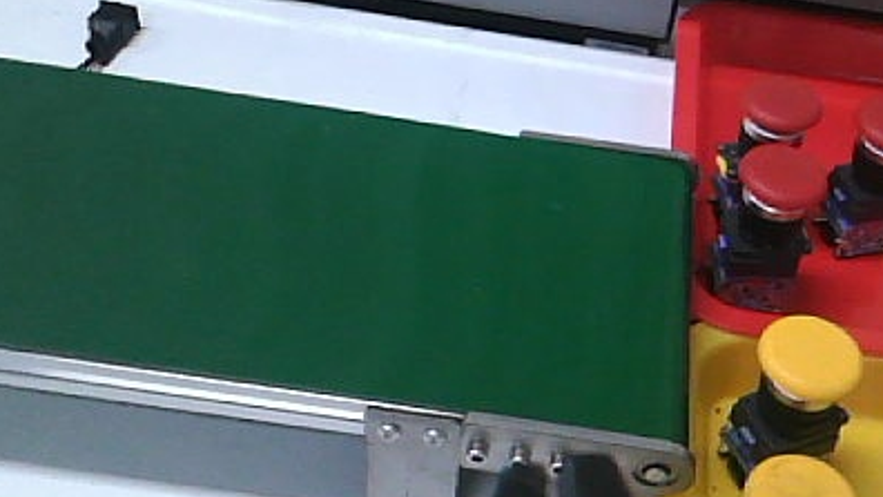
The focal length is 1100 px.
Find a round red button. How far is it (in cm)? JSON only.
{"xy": [783, 177], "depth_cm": 46.0}
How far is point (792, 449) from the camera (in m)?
0.41
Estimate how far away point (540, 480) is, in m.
0.11
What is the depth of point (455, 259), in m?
0.42
